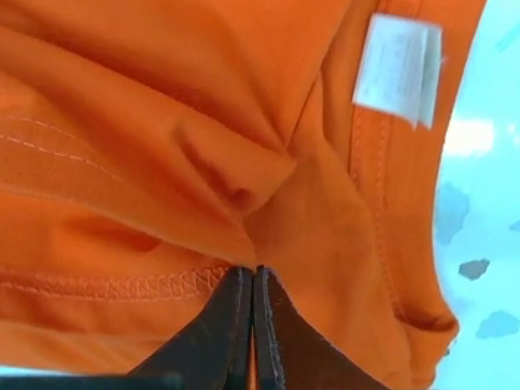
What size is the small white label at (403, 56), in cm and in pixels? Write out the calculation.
True span ~ 2.6 cm
Opposite edges: (392, 115), (411, 20)
Span in pixels = sqrt((411 - 392)**2 + (115 - 20)**2) = 97 px
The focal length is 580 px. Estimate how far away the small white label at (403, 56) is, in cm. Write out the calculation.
Depth = focal length * true span / span in pixels = 580 * 2.6 / 97 = 15.5 cm
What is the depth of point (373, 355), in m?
0.19
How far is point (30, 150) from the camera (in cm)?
13.2
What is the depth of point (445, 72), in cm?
16.9
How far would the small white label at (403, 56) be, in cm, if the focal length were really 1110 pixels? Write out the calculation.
Depth = focal length * true span / span in pixels = 1110 * 2.6 / 97 = 29.8 cm
